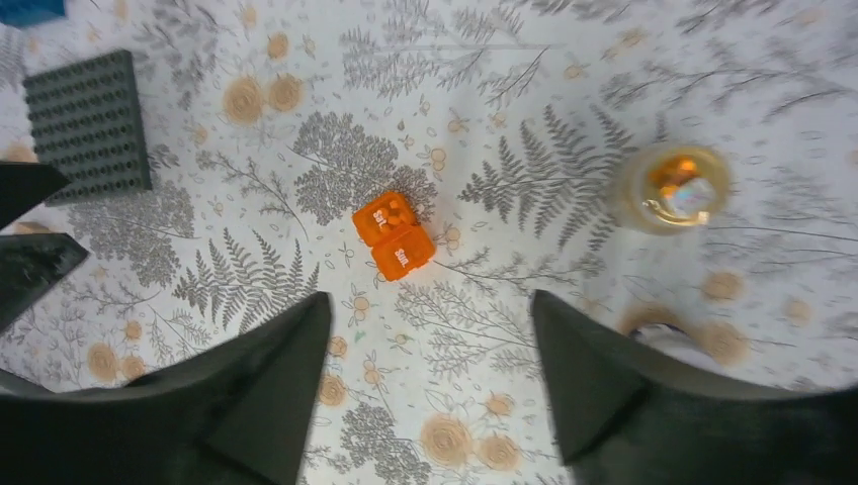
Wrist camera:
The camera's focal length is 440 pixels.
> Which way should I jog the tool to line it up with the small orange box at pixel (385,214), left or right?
left
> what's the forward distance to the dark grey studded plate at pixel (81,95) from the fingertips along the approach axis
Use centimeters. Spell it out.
twenty-nine centimetres
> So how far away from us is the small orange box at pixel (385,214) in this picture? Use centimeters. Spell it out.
thirty-two centimetres
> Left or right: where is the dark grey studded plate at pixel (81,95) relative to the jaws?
left
